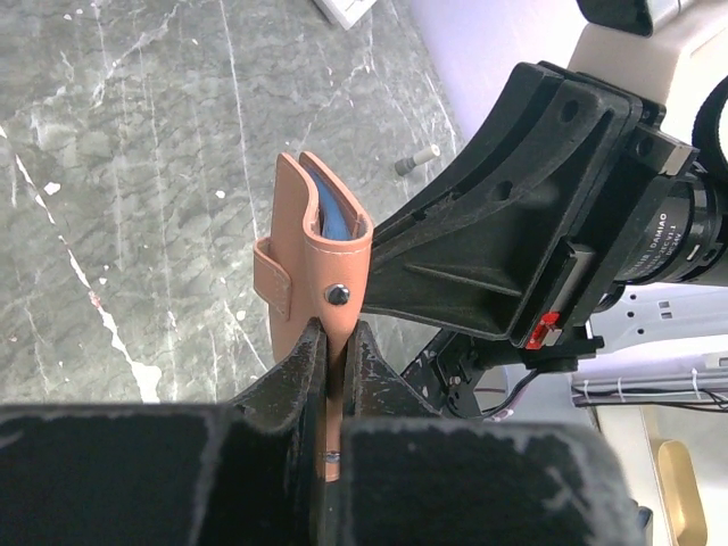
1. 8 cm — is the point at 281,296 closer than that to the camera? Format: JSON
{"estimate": false}
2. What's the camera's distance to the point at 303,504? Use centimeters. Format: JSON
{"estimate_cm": 6.1}
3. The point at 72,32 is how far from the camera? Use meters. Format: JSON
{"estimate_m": 0.287}
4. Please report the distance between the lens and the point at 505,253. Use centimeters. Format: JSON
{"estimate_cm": 17.2}
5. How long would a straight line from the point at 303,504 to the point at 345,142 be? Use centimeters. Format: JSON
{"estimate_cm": 44.8}
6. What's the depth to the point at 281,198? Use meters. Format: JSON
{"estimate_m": 0.155}
